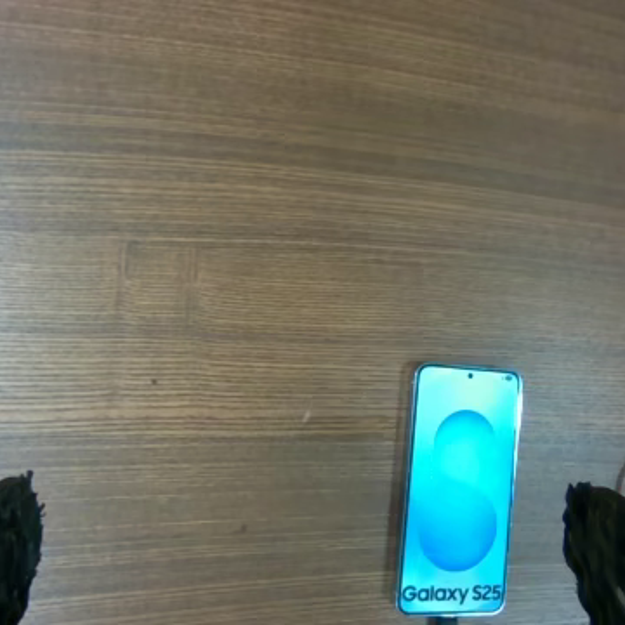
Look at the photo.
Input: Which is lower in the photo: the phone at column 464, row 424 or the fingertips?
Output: the fingertips
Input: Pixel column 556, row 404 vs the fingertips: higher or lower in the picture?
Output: higher
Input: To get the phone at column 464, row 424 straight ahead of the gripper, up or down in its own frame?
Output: down
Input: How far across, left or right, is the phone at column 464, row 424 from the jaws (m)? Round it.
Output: 0.09 meters right
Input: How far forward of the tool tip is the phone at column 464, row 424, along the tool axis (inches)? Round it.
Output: 8 inches
